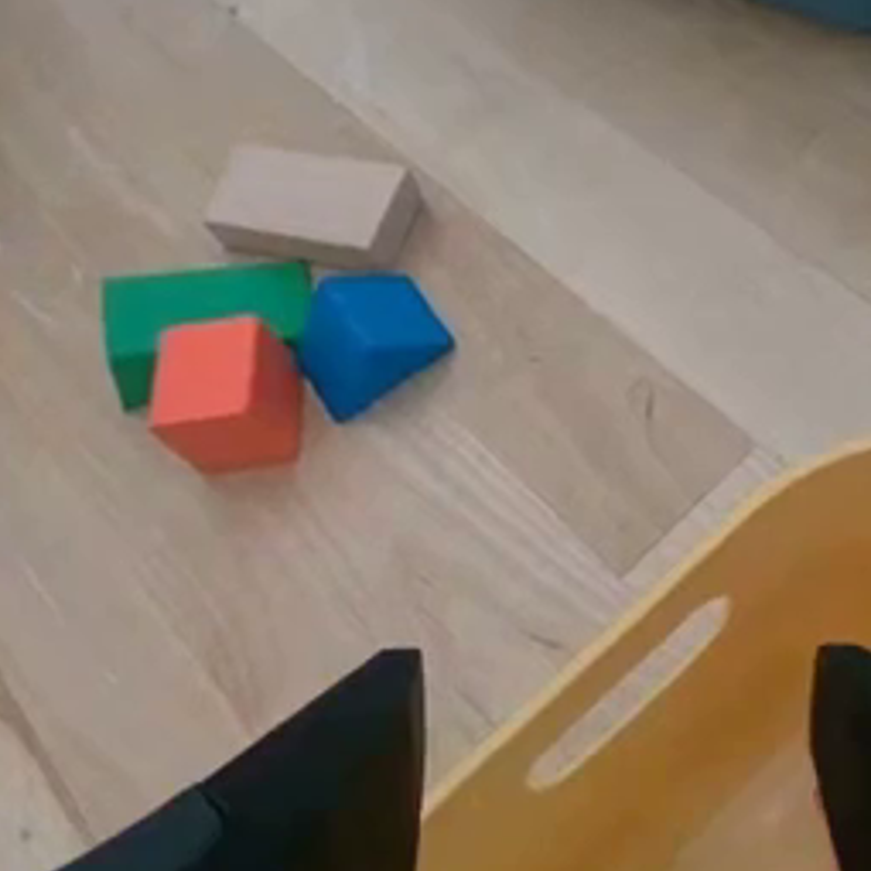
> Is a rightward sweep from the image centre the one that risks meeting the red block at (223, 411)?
No.
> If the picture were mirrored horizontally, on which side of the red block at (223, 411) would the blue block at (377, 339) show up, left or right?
Left.
